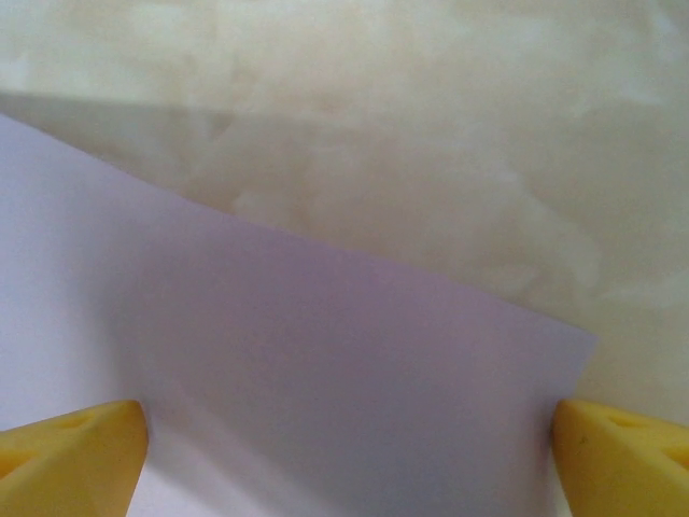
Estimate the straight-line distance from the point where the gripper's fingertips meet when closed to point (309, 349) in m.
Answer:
0.018

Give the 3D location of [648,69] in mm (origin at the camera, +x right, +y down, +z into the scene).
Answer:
(61, -39, 84)

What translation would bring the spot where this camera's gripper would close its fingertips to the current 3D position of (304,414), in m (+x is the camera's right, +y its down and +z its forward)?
(-0.010, 0.000, 0.005)

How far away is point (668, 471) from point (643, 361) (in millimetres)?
34

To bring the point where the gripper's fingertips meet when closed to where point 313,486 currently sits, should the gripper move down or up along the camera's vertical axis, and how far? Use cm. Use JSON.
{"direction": "down", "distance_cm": 1.8}

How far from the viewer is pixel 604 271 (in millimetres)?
89

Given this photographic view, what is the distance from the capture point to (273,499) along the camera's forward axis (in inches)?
3.98

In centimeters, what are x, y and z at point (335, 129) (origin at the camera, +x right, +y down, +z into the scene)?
(-0.2, -2.8, 9.0)

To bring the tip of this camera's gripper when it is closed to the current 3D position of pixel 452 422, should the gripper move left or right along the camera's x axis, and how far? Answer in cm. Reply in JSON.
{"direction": "right", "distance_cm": 2.4}

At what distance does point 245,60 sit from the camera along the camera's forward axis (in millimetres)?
90

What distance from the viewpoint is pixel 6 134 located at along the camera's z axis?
9.6 cm

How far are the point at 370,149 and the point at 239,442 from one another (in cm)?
7.4

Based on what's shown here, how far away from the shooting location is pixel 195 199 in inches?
3.72

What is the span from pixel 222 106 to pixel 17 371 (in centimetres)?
8.2

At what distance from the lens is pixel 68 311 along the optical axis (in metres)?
0.100

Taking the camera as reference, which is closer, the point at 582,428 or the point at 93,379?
the point at 582,428

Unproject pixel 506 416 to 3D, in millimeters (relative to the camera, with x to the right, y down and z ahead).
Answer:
(36, 34, 94)

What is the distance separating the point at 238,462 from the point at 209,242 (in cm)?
5.3

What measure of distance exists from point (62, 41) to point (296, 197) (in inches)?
2.46

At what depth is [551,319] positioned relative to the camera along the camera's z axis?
0.091 metres

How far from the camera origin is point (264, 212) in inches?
3.69

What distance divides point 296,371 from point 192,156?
0.175 feet

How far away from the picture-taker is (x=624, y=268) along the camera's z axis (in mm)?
89
